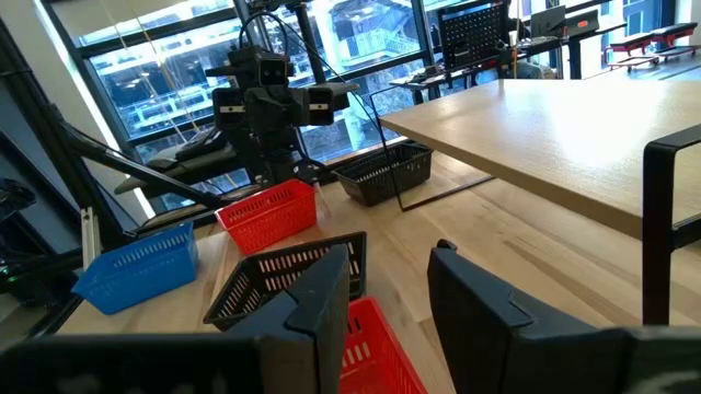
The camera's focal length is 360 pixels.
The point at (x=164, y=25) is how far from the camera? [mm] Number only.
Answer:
3015
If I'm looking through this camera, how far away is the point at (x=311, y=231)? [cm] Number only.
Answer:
57.2
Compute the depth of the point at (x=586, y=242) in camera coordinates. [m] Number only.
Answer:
0.372
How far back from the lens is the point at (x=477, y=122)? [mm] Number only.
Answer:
353
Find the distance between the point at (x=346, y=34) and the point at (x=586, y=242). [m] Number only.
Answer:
3.406
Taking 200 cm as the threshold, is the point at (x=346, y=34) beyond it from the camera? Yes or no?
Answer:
Yes
